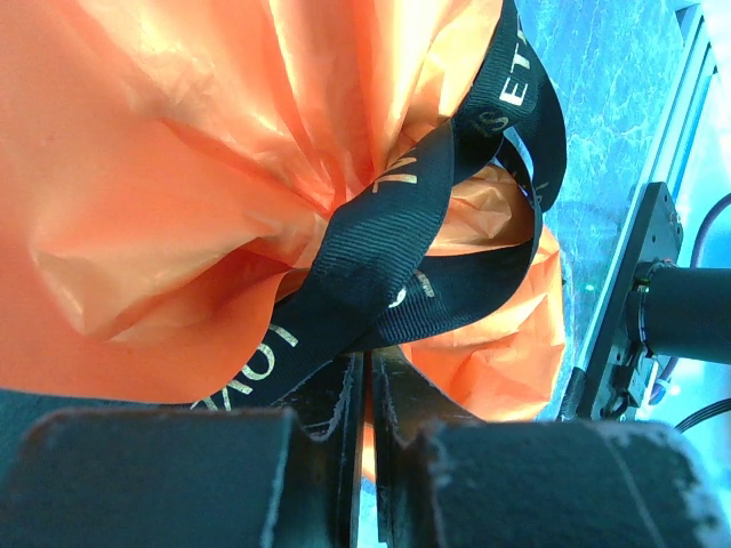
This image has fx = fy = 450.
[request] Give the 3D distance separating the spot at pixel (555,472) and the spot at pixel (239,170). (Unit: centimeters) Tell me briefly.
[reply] Roughly 9.5 centimetres.
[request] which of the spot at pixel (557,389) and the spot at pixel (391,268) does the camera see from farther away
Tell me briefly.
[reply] the spot at pixel (557,389)
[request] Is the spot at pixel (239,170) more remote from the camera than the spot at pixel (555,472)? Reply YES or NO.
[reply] YES.
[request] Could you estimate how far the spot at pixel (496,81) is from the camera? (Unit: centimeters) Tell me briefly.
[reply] The camera is 12.3 centimetres from the spot at pixel (496,81).
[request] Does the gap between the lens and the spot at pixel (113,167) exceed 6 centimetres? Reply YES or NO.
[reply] YES.
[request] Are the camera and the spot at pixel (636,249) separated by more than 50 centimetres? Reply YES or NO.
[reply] NO.
